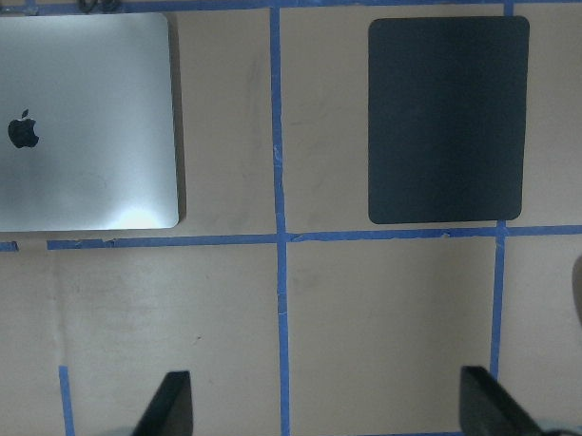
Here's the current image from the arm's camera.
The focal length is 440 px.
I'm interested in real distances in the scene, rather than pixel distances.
Prompt: How far apart, point to point, are the spot at pixel x=100, y=106 and the spot at pixel x=83, y=178?
Response: 74 millimeters

Prompt: How far does the camera sit from the spot at pixel x=83, y=178?
Response: 446 millimeters

Prompt: Please report the distance between the lens and the spot at pixel x=235, y=193.
Response: 458 millimeters

Prompt: Depth of the spot at pixel x=106, y=273 from the viewer?
Response: 466 millimeters

Prompt: The spot at pixel x=100, y=106 — depth?
Response: 438 millimeters

Prompt: how far away is the spot at pixel x=526, y=255 from the camera in this shot
Response: 476 millimeters

Prompt: Depth estimate for the spot at pixel x=9, y=405, please.
Response: 483 millimeters

